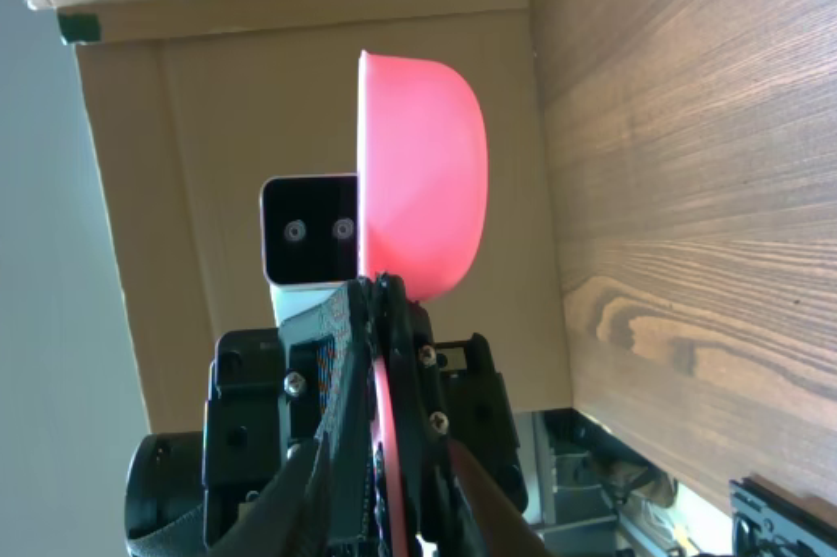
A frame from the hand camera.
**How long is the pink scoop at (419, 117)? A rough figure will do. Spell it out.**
Six centimetres.

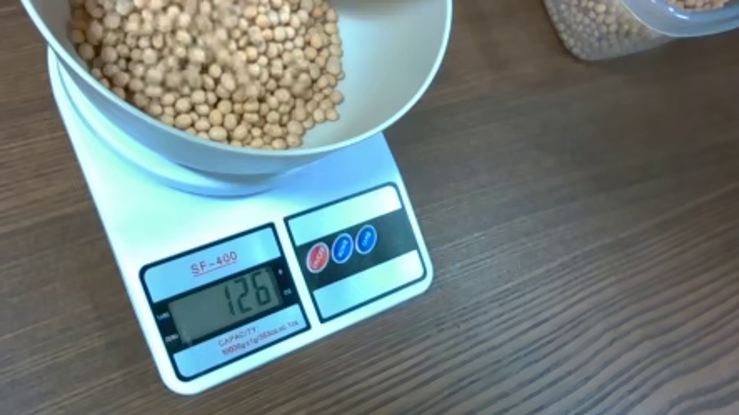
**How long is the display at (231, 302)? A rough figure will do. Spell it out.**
Five centimetres.

